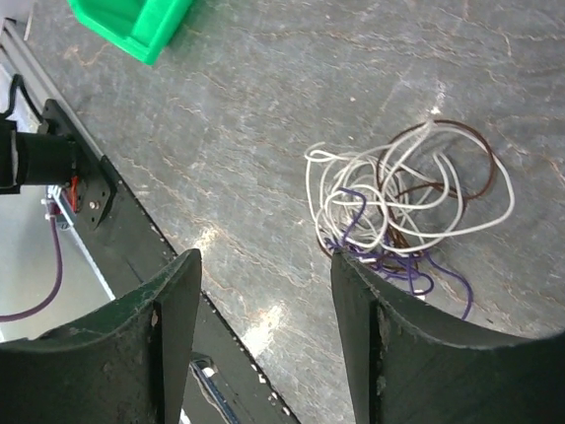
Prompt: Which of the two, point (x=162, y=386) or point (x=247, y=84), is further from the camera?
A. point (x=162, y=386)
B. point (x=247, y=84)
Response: B.

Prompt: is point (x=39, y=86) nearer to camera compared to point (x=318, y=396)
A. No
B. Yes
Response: A.

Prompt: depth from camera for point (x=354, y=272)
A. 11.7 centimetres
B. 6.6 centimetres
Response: A.

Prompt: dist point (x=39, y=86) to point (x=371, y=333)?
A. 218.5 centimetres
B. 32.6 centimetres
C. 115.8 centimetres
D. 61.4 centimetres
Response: D.

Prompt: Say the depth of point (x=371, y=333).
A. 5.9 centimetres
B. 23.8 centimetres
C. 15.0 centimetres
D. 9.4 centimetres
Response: D.

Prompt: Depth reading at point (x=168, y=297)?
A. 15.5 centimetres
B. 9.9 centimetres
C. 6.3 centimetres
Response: B.

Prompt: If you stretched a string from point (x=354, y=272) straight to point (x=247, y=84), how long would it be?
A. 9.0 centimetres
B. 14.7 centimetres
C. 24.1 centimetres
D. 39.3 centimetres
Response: C.

